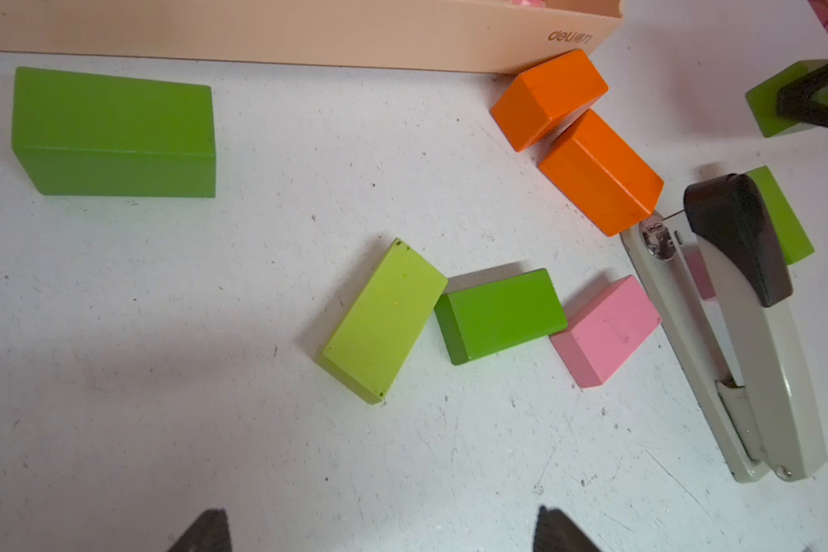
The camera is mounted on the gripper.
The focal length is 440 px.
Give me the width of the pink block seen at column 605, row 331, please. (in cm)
About 3.2 cm, judging by the image.
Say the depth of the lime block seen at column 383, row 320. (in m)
Its depth is about 0.177 m.
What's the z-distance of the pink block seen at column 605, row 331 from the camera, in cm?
The depth is 21.7 cm.
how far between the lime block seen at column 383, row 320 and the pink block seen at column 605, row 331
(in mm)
~116 mm
